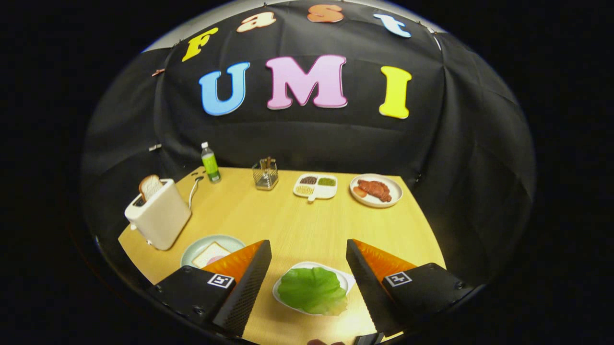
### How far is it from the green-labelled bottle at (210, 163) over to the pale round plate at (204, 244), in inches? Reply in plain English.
The estimated distance from the pale round plate at (204, 244) to the green-labelled bottle at (210, 163) is 17.0 inches.

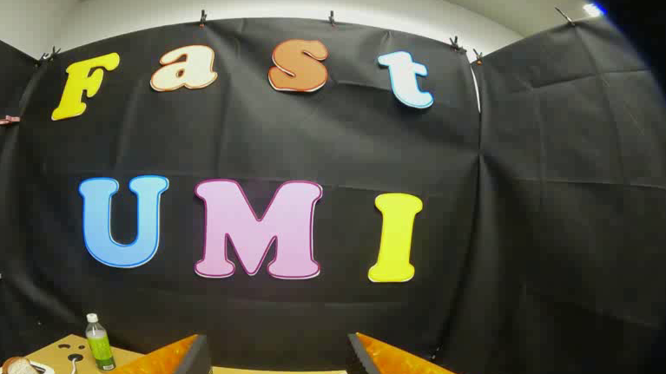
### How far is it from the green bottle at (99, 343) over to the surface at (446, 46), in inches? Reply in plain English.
The estimated distance from the surface at (446, 46) to the green bottle at (99, 343) is 66.5 inches.

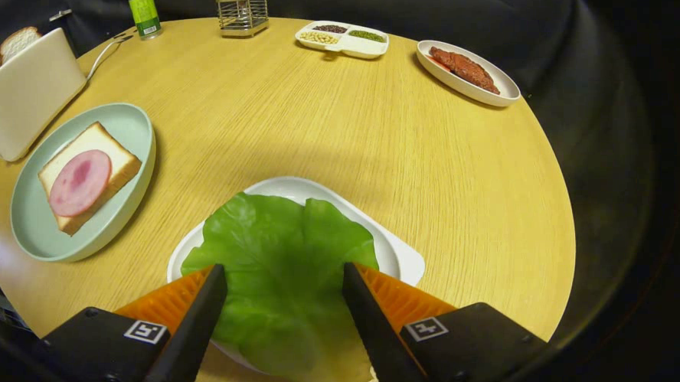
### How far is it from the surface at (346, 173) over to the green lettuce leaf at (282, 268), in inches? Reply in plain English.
The estimated distance from the green lettuce leaf at (282, 268) to the surface at (346, 173) is 4.3 inches.

